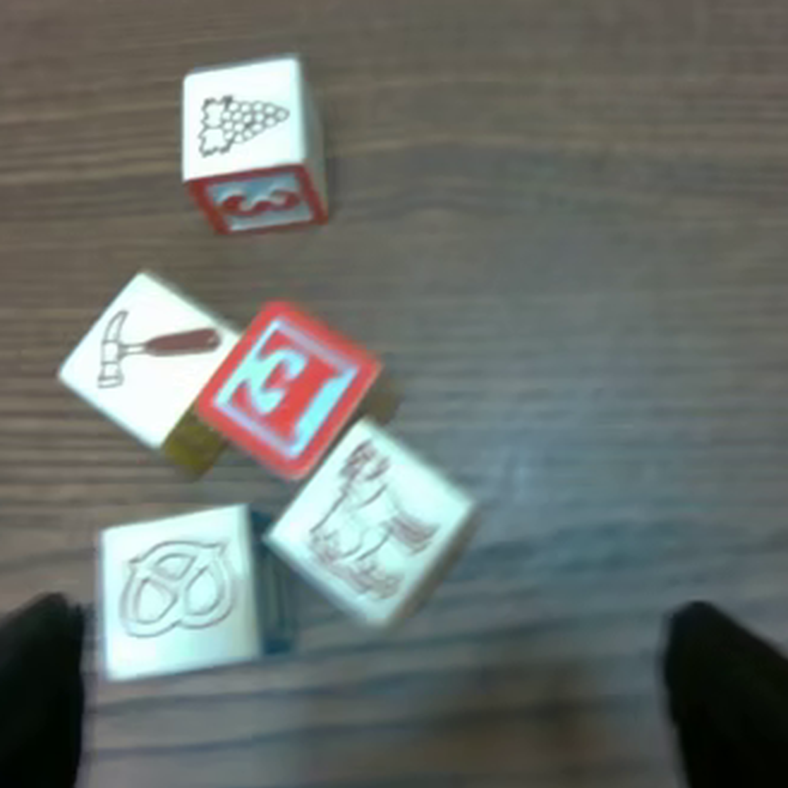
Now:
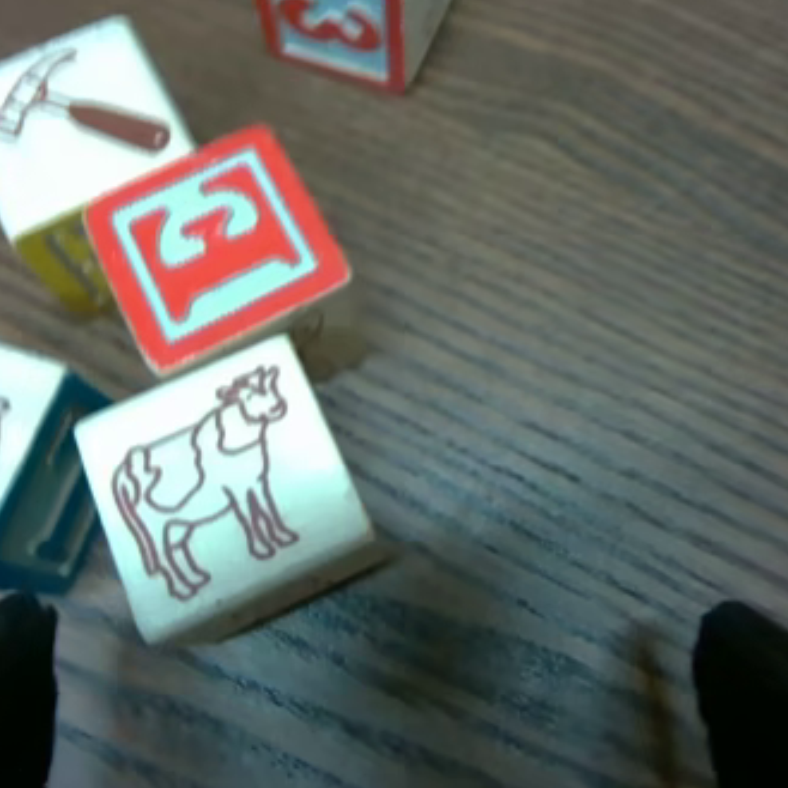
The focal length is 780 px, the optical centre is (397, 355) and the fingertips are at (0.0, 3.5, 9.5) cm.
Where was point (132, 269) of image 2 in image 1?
[245, 427]
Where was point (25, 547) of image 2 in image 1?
[270, 626]
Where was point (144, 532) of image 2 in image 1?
[347, 572]
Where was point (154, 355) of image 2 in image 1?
[288, 471]
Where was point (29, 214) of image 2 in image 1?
[162, 427]
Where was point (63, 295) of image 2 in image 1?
[186, 466]
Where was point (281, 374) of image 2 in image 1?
[373, 442]
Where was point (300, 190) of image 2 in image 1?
[322, 328]
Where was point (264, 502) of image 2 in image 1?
[404, 519]
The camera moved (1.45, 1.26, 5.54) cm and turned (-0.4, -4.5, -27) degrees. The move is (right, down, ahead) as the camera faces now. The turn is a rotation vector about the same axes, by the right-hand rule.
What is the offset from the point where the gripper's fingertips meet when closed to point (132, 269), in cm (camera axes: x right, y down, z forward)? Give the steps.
Match in image 1: (245, 427)
Lens distortion: small
With the camera's turn undone = (245, 427) rotated by (0.4, 4.5, 27) degrees = (291, 359)
Parallax in x = 291 − 132 = 159 px
Pixels from centre = 291 − 397 = -106 px
Depth = (focal length × move right − pixels from centre × move ahead) / parallax = (780 × 1.45 − (-106) × 5.54) / 159 = (1131 − (-587.24)) / 159 = 1718.24 / 159 = 10.8 cm
Right of the camera = (x − centre x) × depth / focal length = (132 − 397) × 10.8 / 780 = -3.7 cm
Down from the camera = (y − centre y) × depth / focal length = (269 − 355) × 10.8 / 780 = -1.2 cm
From the fingertips = (right, down, depth) − fingertips = (-3.7, -1.2, 10.8) − (0.0, 3.5, 9.5) = (-3.7, -4.7, 1.3) cm
Is that point where the fingertips would close? no
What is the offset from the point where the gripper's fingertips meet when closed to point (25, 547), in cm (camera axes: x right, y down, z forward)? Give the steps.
Match in image 1: (270, 626)
Lens distortion: small
With the camera's turn undone = (270, 626) rotated by (0.4, 4.5, 27) degrees = (225, 544)
Parallax in x = 225 − 25 = 200 px
Pixels from centre = 225 − 397 = -172 px
Depth = (focal length × move right − pixels from centre × move ahead) / parallax = (780 × 1.45 − (-172) × 5.54) / 200 = (1131 − (-952.88)) / 200 = 2083.88 / 200 = 10.4 cm
Right of the camera = (x − centre x) × depth / focal length = (25 − 397) × 10.4 / 780 = -5.0 cm
Down from the camera = (y − centre y) × depth / focal length = (547 − 355) × 10.4 / 780 = 2.6 cm
From the fingertips = (right, down, depth) − fingertips = (-5.0, 2.6, 10.4) − (0.0, 3.5, 9.5) = (-5.0, -0.9, 0.9) cm
Is that point where the fingertips would close? no
